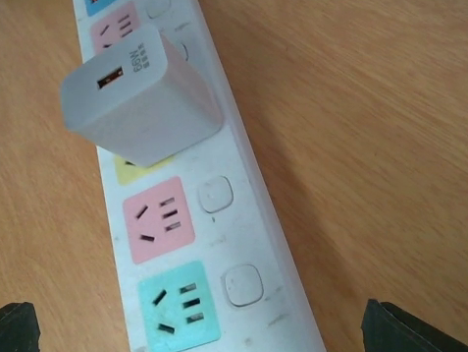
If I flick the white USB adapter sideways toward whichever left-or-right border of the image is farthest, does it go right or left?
Right
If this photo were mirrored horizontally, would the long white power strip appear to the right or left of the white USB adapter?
Left
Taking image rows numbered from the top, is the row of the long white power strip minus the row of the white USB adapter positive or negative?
Positive
